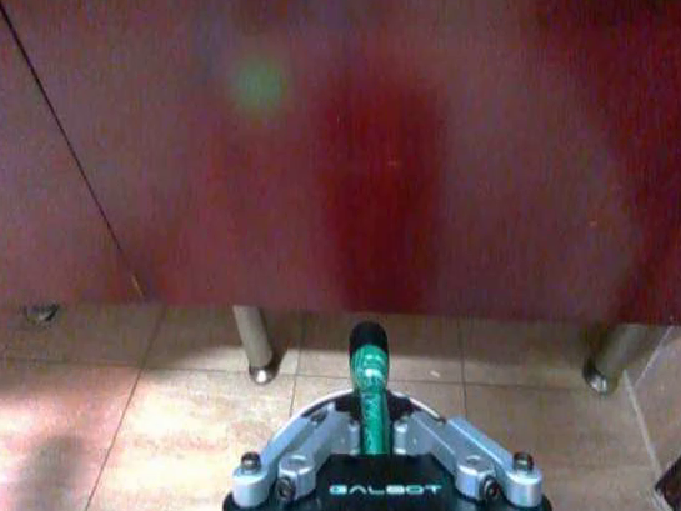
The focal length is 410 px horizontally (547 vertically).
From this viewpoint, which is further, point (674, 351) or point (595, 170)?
point (674, 351)

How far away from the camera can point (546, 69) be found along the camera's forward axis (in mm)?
352

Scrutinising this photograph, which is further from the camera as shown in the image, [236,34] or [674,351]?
[674,351]

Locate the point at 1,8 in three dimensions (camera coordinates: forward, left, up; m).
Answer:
(0.368, 0.296, 0.162)

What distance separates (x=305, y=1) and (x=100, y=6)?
17.9 centimetres

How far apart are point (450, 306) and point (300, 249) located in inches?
8.09

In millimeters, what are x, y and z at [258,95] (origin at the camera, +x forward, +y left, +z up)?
(394, 78, 114)

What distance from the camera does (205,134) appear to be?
1.389 feet

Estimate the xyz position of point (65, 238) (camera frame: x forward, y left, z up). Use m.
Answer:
(0.525, 0.351, 0.016)

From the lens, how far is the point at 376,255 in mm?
492

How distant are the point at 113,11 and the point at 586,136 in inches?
17.29

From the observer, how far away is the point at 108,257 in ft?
1.769

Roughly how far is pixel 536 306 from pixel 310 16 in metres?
0.384

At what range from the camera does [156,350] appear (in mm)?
782

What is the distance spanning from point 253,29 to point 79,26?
158 mm

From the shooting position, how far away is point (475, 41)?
0.346 meters

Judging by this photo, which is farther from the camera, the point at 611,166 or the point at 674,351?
the point at 674,351

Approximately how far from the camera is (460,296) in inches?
20.48

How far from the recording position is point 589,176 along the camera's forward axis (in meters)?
0.406

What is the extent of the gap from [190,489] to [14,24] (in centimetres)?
50.5

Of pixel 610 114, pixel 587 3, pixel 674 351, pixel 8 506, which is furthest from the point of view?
pixel 8 506

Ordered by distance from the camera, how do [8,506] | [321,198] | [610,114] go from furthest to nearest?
[8,506] > [321,198] > [610,114]

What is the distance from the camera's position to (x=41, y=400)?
74.2cm
